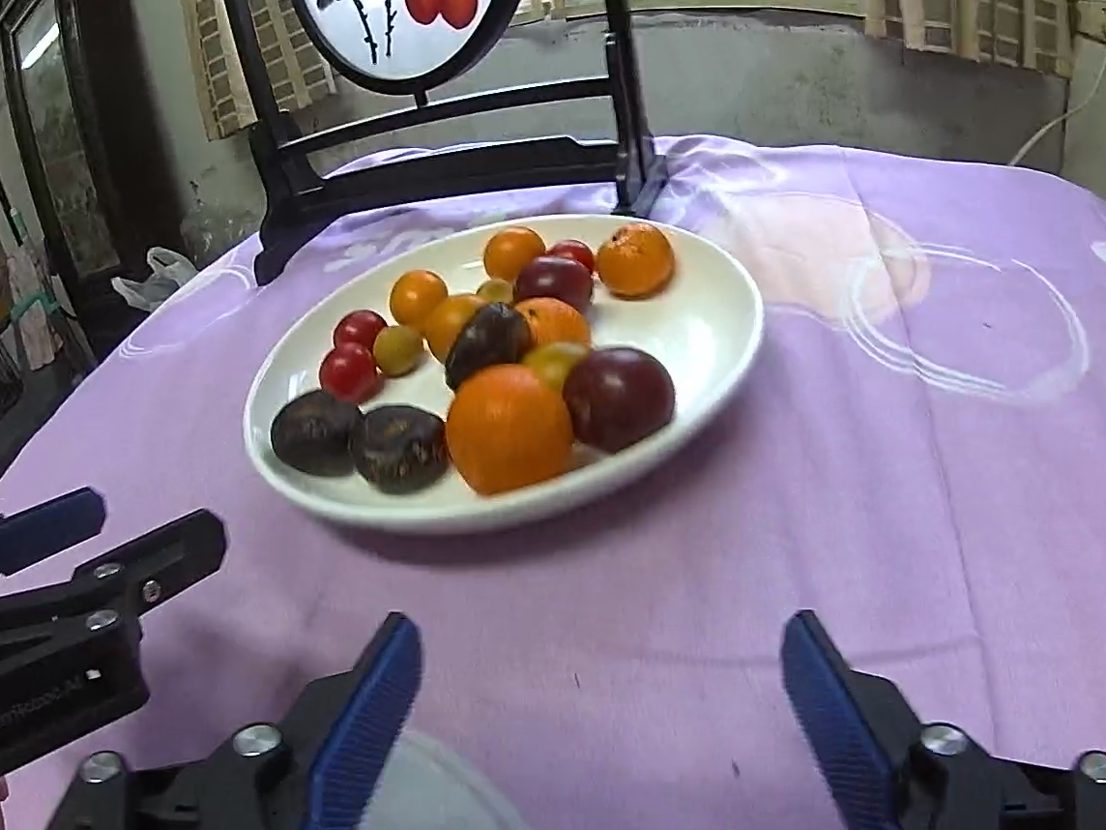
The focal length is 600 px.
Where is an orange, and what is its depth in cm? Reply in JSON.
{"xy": [506, 424], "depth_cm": 18.3}
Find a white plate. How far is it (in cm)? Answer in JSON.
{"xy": [699, 323], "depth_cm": 29.1}
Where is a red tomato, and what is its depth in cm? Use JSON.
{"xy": [350, 376], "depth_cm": 27.8}
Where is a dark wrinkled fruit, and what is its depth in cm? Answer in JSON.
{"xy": [398, 441], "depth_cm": 22.6}
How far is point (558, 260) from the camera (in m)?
0.291
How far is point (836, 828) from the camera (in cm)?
13.3
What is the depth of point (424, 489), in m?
0.234
